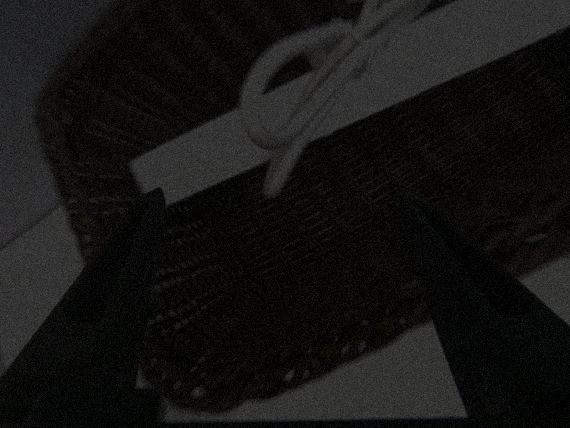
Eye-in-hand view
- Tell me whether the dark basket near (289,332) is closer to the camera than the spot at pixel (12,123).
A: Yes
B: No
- A
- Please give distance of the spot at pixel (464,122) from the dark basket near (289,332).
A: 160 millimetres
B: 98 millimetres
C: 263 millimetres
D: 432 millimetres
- A
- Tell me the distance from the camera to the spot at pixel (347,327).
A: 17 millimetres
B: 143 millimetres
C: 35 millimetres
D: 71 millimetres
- B
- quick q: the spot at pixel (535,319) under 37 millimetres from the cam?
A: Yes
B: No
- B
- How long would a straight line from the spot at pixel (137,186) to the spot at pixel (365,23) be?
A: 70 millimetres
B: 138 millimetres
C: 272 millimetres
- B
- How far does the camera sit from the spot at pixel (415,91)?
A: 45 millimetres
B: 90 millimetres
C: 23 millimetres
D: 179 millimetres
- D
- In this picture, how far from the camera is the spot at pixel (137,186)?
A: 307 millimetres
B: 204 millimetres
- B
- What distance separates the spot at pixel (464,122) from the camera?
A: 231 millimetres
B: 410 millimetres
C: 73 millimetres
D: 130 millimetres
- A
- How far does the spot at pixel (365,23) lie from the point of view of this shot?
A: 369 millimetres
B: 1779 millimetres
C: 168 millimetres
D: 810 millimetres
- C
